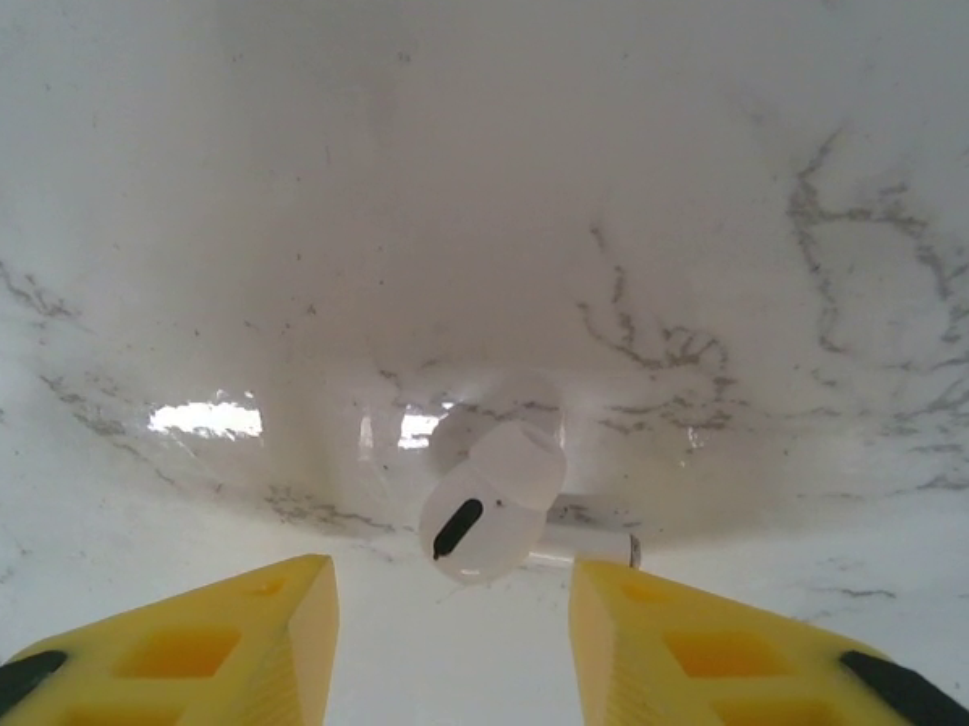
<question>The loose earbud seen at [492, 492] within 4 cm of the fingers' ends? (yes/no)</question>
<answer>Yes</answer>
